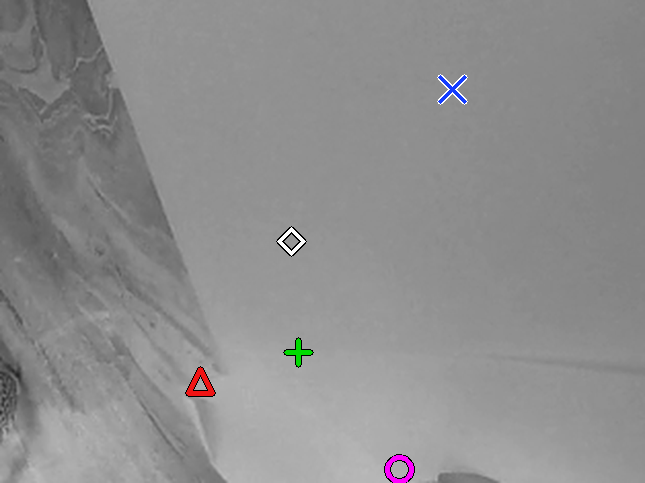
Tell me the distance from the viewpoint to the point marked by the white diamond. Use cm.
10.8
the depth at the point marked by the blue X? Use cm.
7.2
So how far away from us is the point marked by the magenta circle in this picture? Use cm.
10.2
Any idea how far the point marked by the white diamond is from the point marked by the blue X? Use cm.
4.2
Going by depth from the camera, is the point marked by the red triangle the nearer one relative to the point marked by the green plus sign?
No
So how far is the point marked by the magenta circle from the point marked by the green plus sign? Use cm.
2.3
